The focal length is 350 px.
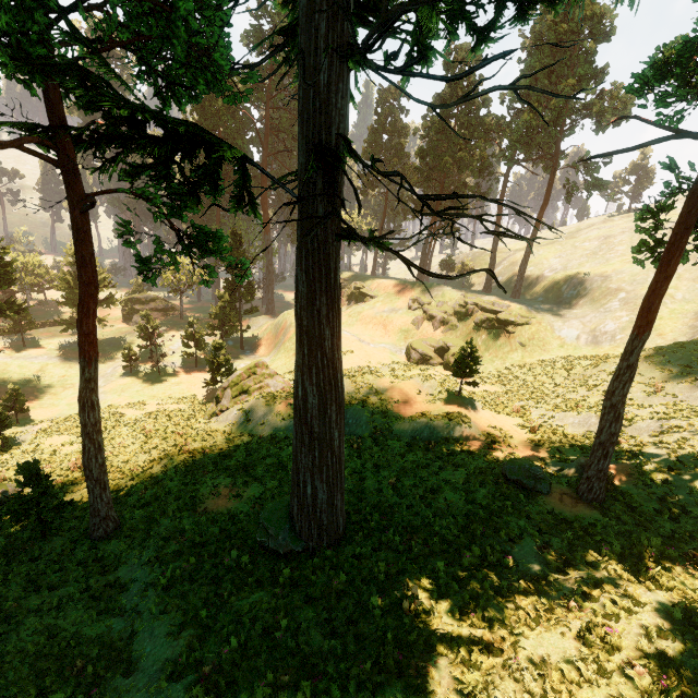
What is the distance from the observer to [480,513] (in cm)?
1237

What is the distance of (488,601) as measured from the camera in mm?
8867

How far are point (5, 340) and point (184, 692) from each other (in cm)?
5678

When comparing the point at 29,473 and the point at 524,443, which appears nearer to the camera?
the point at 29,473

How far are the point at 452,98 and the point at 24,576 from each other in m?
57.3

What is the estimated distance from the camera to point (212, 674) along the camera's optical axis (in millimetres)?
7680

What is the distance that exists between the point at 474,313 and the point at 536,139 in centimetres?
2620

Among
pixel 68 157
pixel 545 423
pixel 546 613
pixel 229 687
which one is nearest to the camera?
pixel 229 687

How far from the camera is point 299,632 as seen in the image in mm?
8680

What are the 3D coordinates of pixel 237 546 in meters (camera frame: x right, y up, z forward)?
(-3.94, -6.98, 12.31)

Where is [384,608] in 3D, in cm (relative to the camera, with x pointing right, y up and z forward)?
(92, -676, 910)

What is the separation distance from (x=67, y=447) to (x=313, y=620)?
23.5 metres

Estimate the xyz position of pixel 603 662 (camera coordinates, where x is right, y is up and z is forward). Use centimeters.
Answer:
(489, -602, 670)

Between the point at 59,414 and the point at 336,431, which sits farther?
the point at 59,414

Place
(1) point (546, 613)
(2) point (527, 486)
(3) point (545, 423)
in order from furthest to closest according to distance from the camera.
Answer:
(3) point (545, 423)
(2) point (527, 486)
(1) point (546, 613)

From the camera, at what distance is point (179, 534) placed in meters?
13.2

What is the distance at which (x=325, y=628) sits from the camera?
342 inches

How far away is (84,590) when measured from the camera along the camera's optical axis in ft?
37.8

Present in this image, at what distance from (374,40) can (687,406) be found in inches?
893

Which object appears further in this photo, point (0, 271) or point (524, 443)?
point (0, 271)

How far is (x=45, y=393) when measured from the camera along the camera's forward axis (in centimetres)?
3666

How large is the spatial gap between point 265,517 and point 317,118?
12575mm

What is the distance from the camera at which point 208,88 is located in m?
11.8
